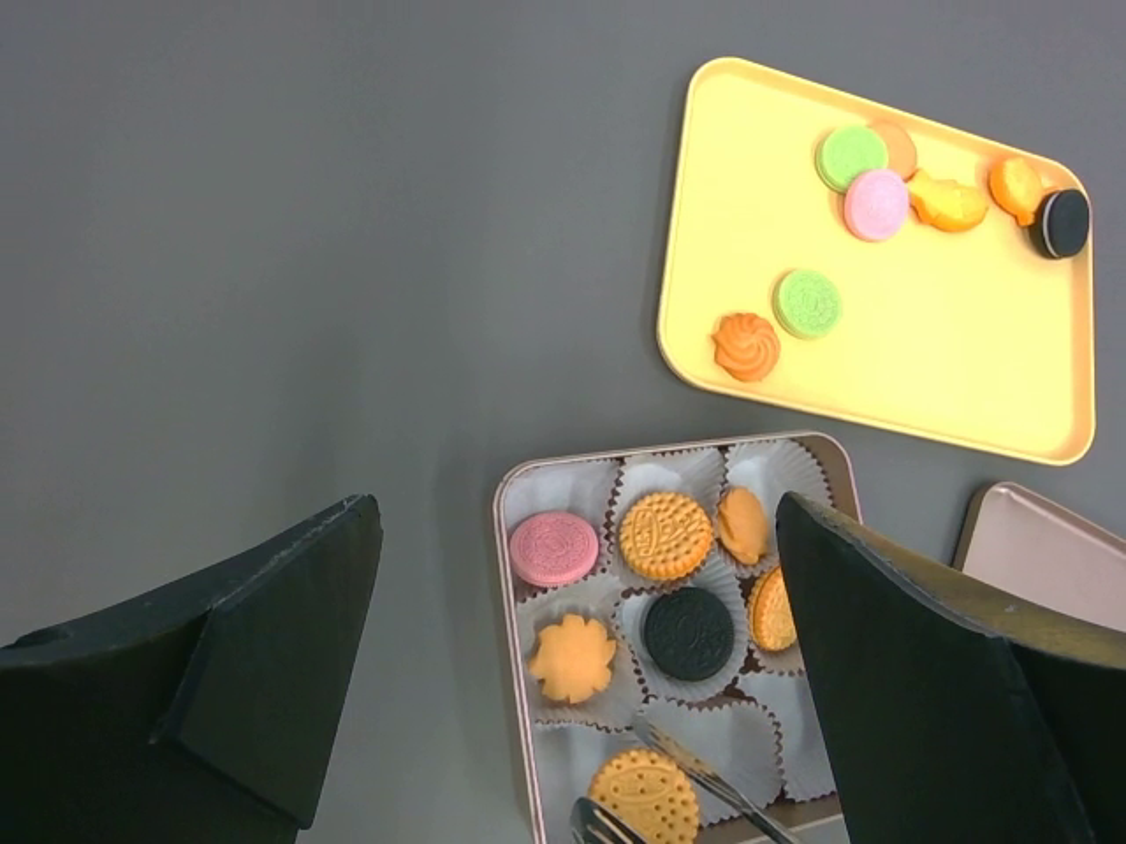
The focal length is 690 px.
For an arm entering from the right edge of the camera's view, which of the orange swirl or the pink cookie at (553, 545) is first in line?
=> the orange swirl
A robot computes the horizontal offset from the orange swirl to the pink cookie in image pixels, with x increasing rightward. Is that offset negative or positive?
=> negative
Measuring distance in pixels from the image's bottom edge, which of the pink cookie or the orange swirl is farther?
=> the orange swirl
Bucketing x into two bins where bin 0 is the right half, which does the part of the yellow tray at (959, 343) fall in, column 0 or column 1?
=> column 0
